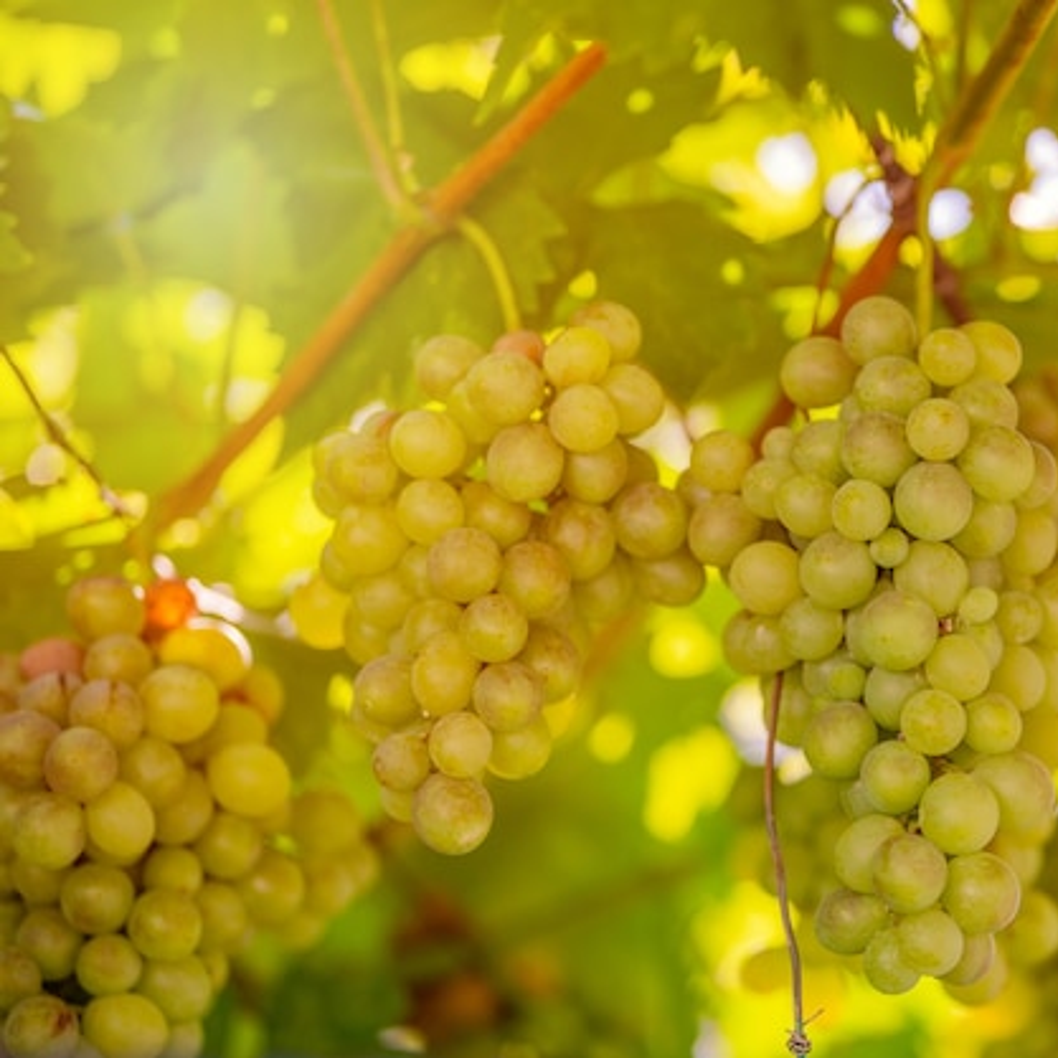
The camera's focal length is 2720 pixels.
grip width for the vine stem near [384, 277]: 0.8 centimeters
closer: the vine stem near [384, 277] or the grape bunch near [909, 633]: the grape bunch
